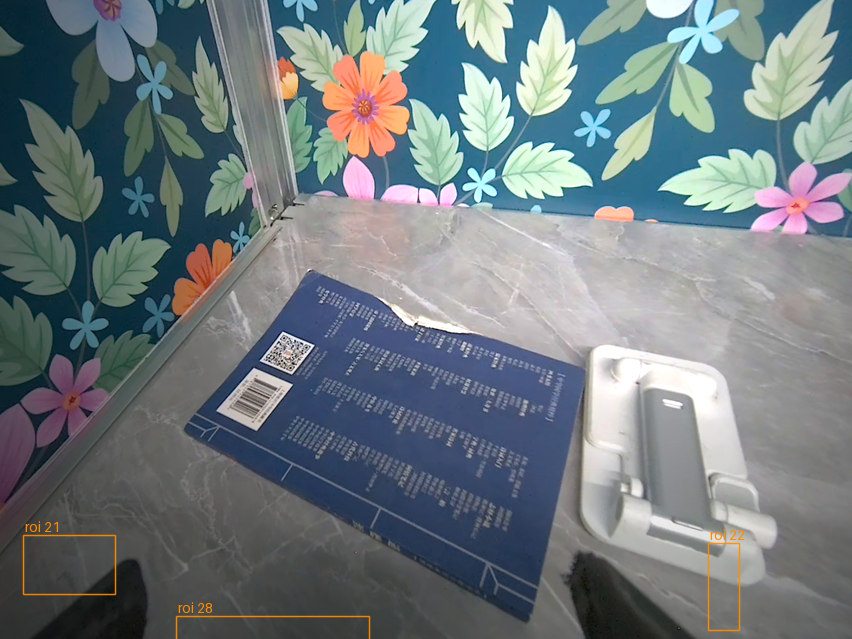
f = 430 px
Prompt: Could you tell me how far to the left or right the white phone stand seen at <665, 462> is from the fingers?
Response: 12.9 cm right

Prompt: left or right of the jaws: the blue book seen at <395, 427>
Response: right

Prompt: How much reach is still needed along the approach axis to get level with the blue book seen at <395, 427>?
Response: 12.0 cm

